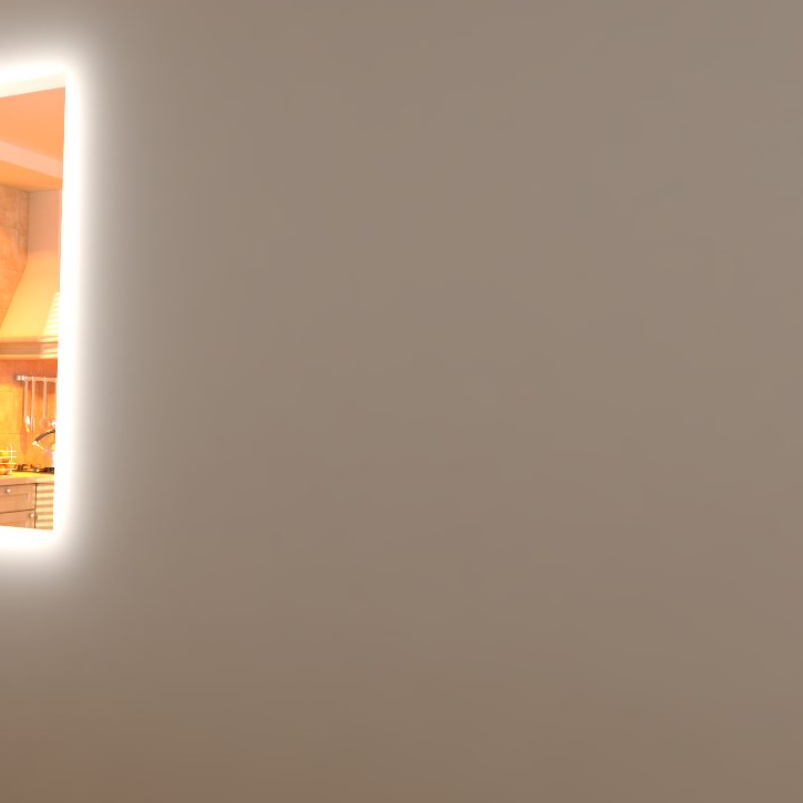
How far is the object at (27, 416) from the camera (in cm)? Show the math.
Opposite edges: (26, 376), (26, 429)
Actual size ≈ 32.9 cm
Size in pixels = 429 - 376 = 53 px
Focal length ≈ 980 px
Depth = focal length * actual size / size in pixels = 980 * 32.9 / 53 = 608.3 cm
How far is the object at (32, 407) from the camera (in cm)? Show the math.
Opposite edges: (33, 377), (32, 430)
Actual size ≈ 32.8 cm
Size in pixels = sqrt((33 - 32)^2 + (430 - 377)^2) = 53 px
Depth = focal length * actual size / size in pixels = 980 * 32.8 / 53 = 606.5 cm
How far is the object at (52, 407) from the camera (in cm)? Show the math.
Opposite edges: (51, 380), (51, 429)
Actual size ≈ 31.2 cm
Size in pixels = 429 - 380 = 49 px
Depth = focal length * actual size / size in pixels = 980 * 31.2 / 49 = 624.0 cm
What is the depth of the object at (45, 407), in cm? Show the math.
Opposite edges: (47, 378), (44, 430)
Actual size ≈ 32.7 cm
Size in pixels = sqrt((47 - 44)^2 + (430 - 378)^2) = 52 px
Depth = focal length * actual size / size in pixels = 980 * 32.7 / 52 = 616.3 cm
